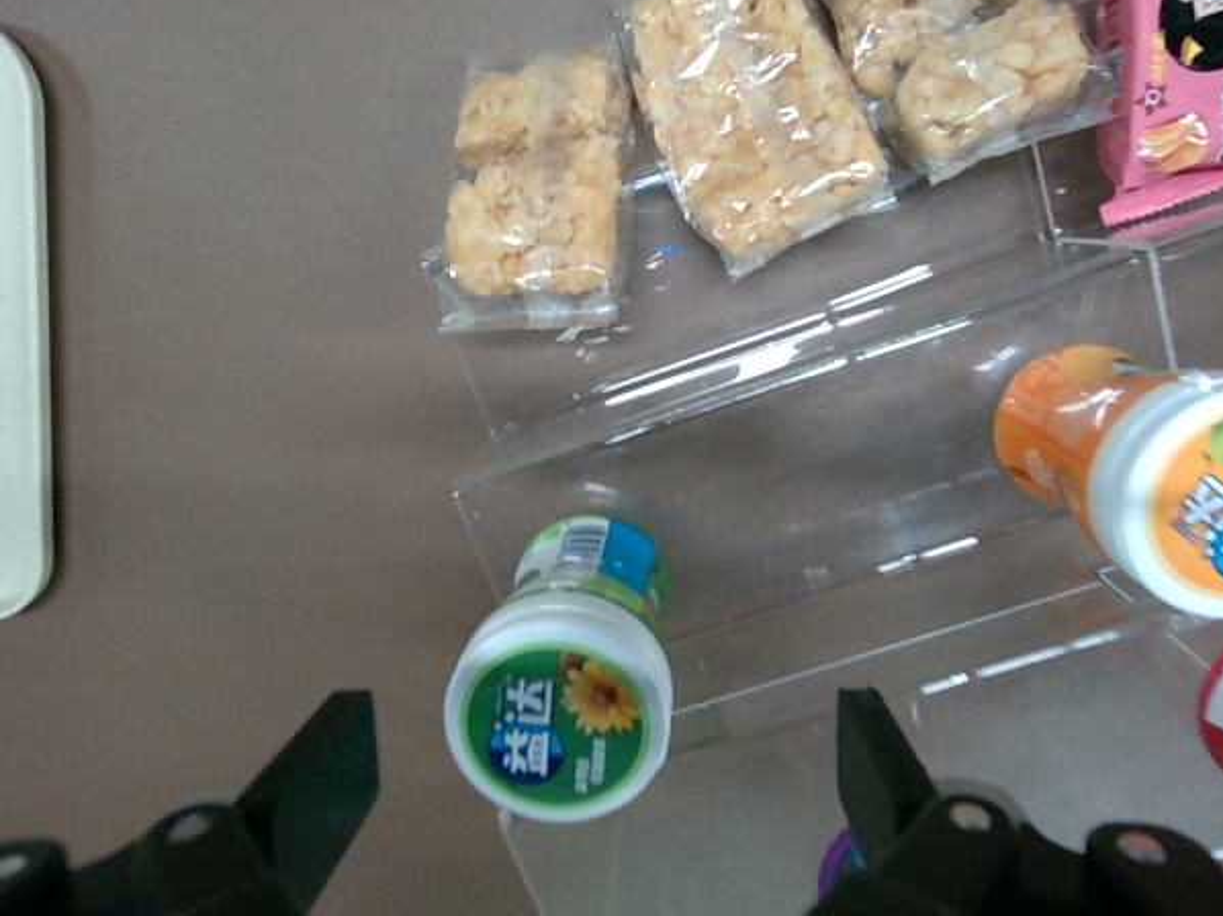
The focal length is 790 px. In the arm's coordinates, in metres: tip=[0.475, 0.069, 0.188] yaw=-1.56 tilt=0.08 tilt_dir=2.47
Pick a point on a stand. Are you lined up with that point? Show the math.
Stand: pixel (857, 528)
Spot straight below the gripper: (630, 622)
Error right in the picture ≈ 0.084 m
Error up in the picture ≈ -0.032 m, ignoring height (the point only appears above the landing spot because of the viewpoint)
Picture right, in the arm's axes = (cos(yaw), sin(yaw)) = (cos(-1.56), sin(-1.56)) = (0.011, -1.000)
Picture up, in the arm's axes = (-sin(yaw), cos(yaw)) = (1.000, 0.011)
Move = error right * picture right + error up * picture up = 0.084 * (0.011, -1.000) + (-0.032) * (1.000, 0.011) = (-0.031, -0.084) m
Goal = tip + move = (0.475, 0.069) + (-0.031, -0.084) = (0.444, -0.015) m
Length of the move = sqrt((-0.031)^2 + (-0.084)^2) = 0.090 m
Lined up (within 0.02 m)? 0.090 >= 0.02, so no
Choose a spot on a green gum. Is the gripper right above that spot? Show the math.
Green gum: pixel (559, 694)
Spot straight below the gripper: (630, 622)
Error right in the picture ≈ -0.017 m
Error up in the picture ≈ -0.015 m
Picture right, in the arm's axes = (cos(yaw), sin(yaw)) = (cos(-1.56), sin(-1.56)) = (0.011, -1.000)
Picture up, in the arm's axes = (-sin(yaw), cos(yaw)) = (1.000, 0.011)
Move = error right * picture right + error up * picture up = -0.017 * (0.011, -1.000) + (-0.015) * (1.000, 0.011) = (-0.015, 0.017) m
Goal = tip + move = (0.475, 0.069) + (-0.015, 0.017) = (0.460, 0.086) m
Length of the move = sqrt((-0.015)^2 + 0.017^2) = 0.023 m
Lined up (within 0.02 m)? 0.023 >= 0.02, so no
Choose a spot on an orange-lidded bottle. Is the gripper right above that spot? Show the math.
Orange-lidded bottle: pixel (1164, 475)
Spot straight below the gripper: (630, 622)
Error right in the picture ≈ 0.118 m
Error up in the picture ≈ 0.036 m
Picture right, in the arm's axes = (cos(yaw), sin(yaw)) = (cos(-1.56), sin(-1.56)) = (0.011, -1.000)
Picture up, in the arm's axes = (-sin(yaw), cos(yaw)) = (1.000, 0.011)
Move = error right * picture right + error up * picture up = 0.118 * (0.011, -1.000) + 0.036 * (1.000, 0.011) = (0.037, -0.118) m
Goal = tip + move = (0.475, 0.069) + (0.037, -0.118) = (0.512, -0.049) m
Length of the move = sqrt(0.037^2 + (-0.118)^2) = 0.124 m
Lined up (within 0.02 m)? 0.124 >= 0.02, so no
